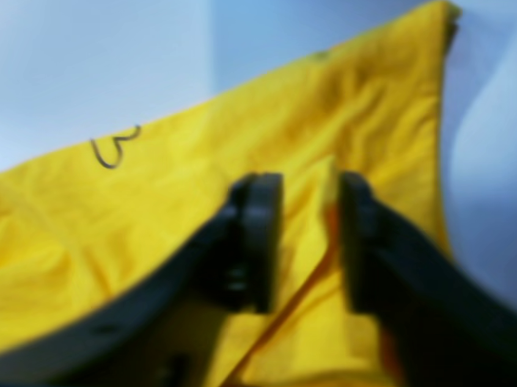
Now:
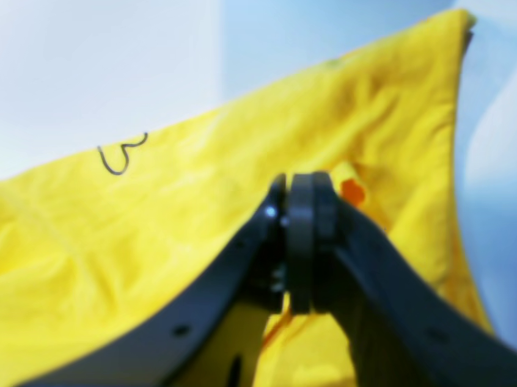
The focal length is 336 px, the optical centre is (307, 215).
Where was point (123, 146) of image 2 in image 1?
[115, 139]
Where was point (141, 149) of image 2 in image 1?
[134, 142]
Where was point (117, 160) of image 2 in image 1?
[109, 154]
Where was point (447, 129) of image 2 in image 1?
[432, 121]
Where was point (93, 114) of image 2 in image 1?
[84, 108]
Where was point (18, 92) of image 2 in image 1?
[8, 87]
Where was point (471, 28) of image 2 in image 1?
[455, 20]
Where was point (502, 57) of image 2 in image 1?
[488, 48]
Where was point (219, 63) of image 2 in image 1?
[208, 56]
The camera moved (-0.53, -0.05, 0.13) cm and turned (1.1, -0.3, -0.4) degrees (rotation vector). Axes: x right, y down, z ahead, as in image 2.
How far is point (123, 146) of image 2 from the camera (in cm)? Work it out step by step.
Match in image 1: (115, 139)
Lens distortion: small
With the camera's turn undone = (115, 139) rotated by (-1.1, 0.3, 0.4) degrees = (119, 145)
Shift in x = 119 - 123 = -4 px, too small to triangulate
Estimated depth ≈ 24.7 cm
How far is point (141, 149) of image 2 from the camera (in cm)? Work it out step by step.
Match in image 1: (134, 142)
Lens distortion: small
With the camera's turn undone = (134, 142) rotated by (-1.1, 0.3, 0.4) degrees = (137, 148)
Shift in x = 137 - 141 = -4 px, too small to triangulate
Estimated depth ≈ 24.1 cm
